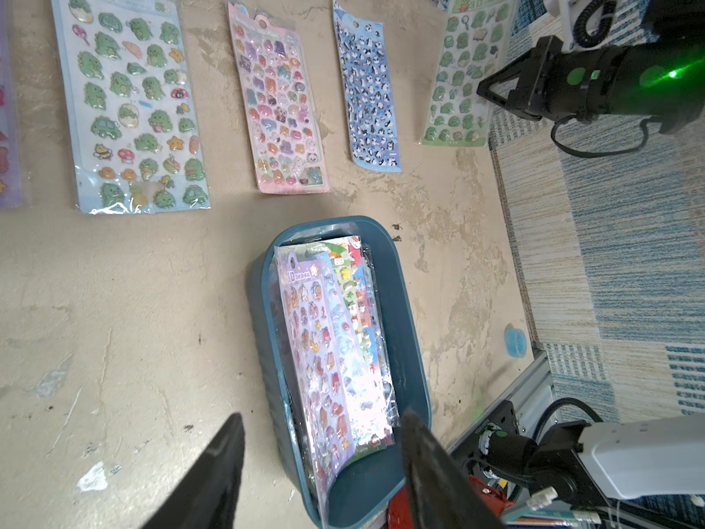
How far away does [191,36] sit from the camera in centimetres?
26.6

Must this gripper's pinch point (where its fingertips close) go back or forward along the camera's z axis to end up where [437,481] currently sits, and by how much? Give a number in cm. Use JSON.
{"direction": "back", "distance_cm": 2.4}

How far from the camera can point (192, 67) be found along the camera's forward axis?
26.5 cm

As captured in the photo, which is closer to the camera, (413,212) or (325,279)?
(325,279)

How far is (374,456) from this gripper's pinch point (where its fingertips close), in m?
0.265

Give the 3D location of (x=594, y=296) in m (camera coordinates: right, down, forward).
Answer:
(0.471, 0.057, 0.631)

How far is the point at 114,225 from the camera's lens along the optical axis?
21.3 centimetres

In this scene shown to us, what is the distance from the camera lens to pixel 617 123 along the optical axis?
567 mm

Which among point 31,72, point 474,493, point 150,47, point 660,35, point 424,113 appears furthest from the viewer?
point 424,113

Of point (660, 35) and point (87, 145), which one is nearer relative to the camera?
point (87, 145)

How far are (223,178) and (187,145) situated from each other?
39 mm

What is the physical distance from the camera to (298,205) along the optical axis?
32.5 centimetres

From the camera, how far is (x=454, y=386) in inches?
18.68

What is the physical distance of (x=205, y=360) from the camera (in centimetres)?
24.7

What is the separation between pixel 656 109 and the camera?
0.286 meters

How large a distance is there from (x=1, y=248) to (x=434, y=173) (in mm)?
512

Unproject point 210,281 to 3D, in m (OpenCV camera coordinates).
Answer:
(-0.129, 0.014, 0.255)

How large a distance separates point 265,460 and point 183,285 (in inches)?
6.60

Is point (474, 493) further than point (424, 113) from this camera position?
No

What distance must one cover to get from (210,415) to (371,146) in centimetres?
35.5

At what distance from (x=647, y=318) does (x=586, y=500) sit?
36.6 cm

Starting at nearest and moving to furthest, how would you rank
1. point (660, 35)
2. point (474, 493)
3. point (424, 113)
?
point (474, 493)
point (660, 35)
point (424, 113)

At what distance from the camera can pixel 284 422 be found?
24.3 centimetres

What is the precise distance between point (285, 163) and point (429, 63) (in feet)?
1.262

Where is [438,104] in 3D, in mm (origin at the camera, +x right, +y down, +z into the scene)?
(127, -227, 455)

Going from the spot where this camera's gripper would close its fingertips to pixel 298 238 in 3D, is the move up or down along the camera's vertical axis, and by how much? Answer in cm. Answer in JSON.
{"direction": "up", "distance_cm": 7.2}

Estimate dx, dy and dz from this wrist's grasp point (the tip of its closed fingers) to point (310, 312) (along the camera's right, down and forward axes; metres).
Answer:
(-0.033, -0.005, 0.188)
